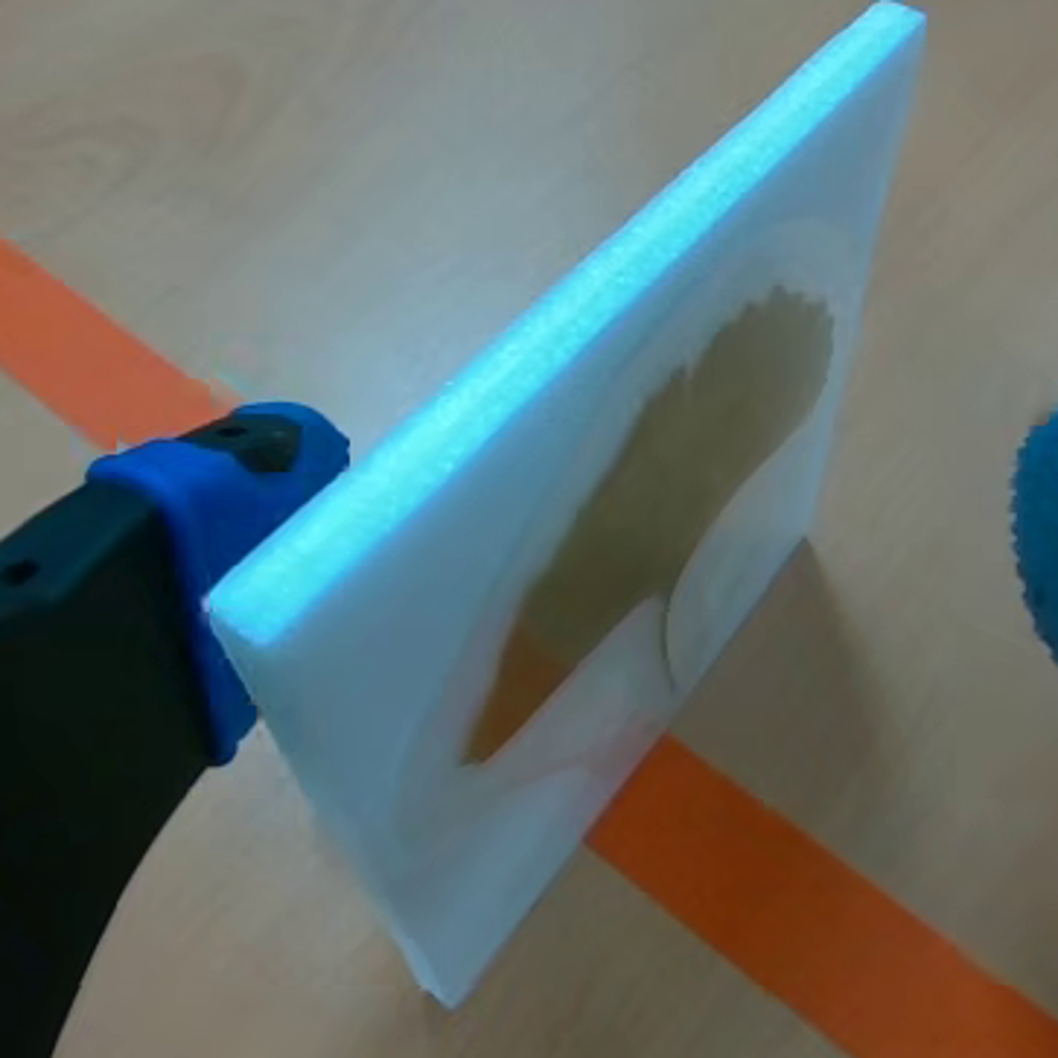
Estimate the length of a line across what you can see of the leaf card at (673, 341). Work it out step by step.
Actual span ~ 8.9 cm
Opposite edges: (320, 819), (917, 13)
Apparent span = sqrt((917 - 320)**2 + (819 - 13)**2) = 1003 px
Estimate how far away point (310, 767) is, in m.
0.08
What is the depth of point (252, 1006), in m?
0.15
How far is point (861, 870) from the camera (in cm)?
15.5
